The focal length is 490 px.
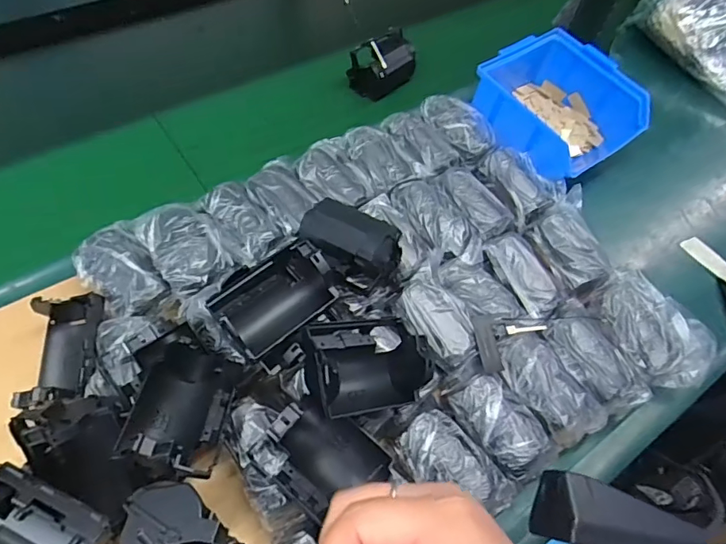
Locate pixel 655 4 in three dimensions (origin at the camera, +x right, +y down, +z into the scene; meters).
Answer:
(0.337, -0.308, 0.561)

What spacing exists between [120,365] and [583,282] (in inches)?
13.07

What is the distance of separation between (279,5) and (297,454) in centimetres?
106.0

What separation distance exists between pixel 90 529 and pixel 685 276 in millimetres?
490

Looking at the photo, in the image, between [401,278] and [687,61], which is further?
[687,61]

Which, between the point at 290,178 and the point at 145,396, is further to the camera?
the point at 290,178

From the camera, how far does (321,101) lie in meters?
0.534

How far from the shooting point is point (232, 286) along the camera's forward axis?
0.308m

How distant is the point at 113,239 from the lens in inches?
13.47

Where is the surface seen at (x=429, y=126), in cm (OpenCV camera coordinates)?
(5.9, -12.9, 43.4)

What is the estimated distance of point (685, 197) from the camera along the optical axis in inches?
19.26

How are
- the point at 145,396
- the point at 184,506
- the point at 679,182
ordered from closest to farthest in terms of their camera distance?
the point at 184,506, the point at 145,396, the point at 679,182

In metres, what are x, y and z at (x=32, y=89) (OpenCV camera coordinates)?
(-0.395, -0.219, 0.586)

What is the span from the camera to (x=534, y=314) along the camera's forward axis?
354 mm

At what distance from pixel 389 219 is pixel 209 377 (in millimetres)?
173

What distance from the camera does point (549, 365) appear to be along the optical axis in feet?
1.086

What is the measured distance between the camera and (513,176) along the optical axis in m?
0.412

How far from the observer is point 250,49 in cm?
112.6

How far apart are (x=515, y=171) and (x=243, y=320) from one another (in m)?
0.259

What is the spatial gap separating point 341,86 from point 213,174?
168 mm

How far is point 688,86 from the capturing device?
0.555 meters

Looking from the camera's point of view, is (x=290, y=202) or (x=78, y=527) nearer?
(x=78, y=527)

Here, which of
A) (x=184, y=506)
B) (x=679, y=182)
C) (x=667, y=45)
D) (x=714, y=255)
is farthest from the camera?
(x=667, y=45)
